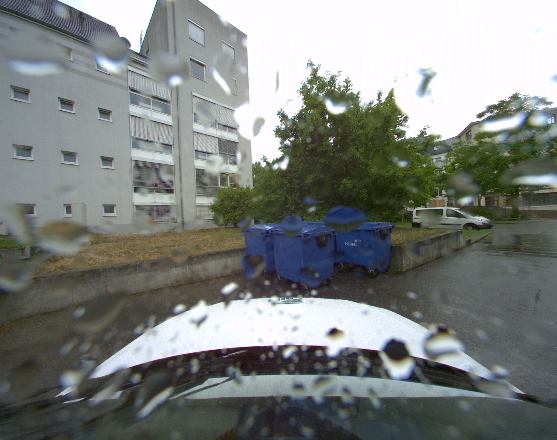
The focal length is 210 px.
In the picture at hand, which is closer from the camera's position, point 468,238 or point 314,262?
point 314,262

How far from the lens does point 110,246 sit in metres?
7.79

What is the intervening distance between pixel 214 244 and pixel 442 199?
6710 centimetres

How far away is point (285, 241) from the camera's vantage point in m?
4.51

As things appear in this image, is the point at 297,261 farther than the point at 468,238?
No

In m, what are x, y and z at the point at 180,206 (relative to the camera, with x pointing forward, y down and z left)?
(16.64, -1.00, 8.11)

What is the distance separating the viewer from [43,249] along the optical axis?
7.92m

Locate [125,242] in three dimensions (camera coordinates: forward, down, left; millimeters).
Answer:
(8707, 991, 6539)

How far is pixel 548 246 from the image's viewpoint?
8.37 m

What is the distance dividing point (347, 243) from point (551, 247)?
950cm

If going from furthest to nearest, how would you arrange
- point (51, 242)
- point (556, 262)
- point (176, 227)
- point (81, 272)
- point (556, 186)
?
point (556, 186), point (176, 227), point (51, 242), point (556, 262), point (81, 272)

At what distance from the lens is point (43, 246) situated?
793 cm

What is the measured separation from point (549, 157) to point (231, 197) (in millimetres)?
32379

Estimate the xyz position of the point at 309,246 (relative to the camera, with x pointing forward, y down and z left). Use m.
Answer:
(4.15, 0.55, -0.55)

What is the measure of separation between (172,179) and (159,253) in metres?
12.3

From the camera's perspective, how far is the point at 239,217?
47.6 feet

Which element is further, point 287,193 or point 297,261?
point 287,193

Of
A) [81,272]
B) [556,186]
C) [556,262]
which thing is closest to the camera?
[81,272]

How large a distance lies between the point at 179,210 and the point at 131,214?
312 cm

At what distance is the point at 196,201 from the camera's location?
1760cm

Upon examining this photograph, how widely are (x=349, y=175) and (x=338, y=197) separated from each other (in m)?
1.56

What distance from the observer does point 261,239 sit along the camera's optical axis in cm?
519

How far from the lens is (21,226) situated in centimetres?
1104
